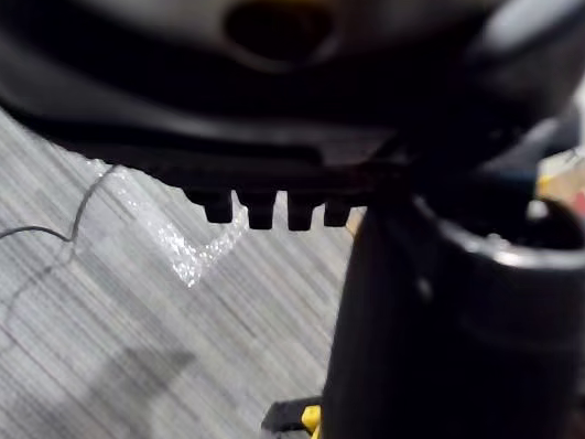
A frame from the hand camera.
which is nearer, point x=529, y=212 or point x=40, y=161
point x=529, y=212
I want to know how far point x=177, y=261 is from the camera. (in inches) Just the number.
27.5
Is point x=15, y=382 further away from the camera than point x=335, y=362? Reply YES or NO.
YES.
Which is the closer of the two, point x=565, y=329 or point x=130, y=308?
point x=565, y=329
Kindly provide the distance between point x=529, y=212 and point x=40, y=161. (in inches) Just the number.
30.5
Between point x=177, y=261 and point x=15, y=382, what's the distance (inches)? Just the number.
12.6
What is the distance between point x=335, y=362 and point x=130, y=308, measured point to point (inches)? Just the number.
25.1
